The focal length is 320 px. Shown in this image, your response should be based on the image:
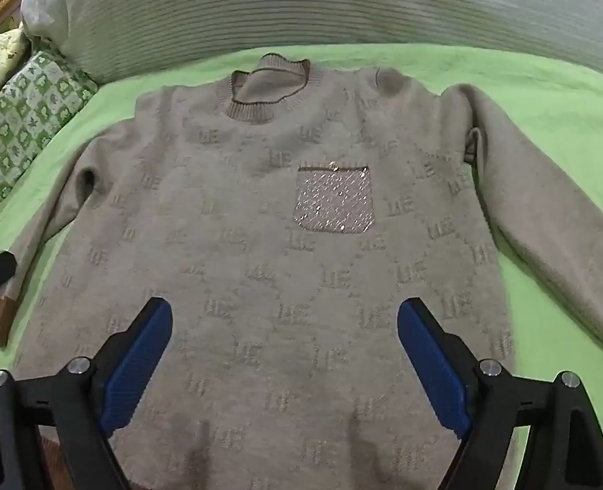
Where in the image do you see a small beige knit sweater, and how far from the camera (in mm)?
(288,235), 257 mm

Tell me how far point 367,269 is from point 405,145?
0.14 m

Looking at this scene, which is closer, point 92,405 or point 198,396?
point 92,405

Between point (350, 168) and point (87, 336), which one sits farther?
point (350, 168)

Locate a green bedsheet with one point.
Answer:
(599, 163)

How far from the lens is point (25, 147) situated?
0.43 metres

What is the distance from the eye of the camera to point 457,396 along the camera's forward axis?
6.9 centimetres

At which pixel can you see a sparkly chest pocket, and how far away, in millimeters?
(334,199), 270 millimeters

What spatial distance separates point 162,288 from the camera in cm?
23.4

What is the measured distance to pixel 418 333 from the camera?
3.92 inches

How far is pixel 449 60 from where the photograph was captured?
381 mm

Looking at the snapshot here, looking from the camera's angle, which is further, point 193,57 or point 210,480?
point 193,57

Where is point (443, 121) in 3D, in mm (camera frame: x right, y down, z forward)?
(152, -127, 294)

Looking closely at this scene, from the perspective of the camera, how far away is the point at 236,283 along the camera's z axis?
0.24m

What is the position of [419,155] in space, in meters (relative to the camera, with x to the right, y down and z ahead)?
(0.114, -0.083, 0.280)

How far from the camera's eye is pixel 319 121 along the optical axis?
32.5 cm

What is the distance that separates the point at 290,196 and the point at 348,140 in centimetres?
8.8

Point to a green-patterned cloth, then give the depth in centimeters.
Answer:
[18,121], 41.0 centimeters

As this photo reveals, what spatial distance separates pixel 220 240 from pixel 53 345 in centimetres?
18.0

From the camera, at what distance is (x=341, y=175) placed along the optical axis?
0.932ft

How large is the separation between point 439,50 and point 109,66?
2.003ft
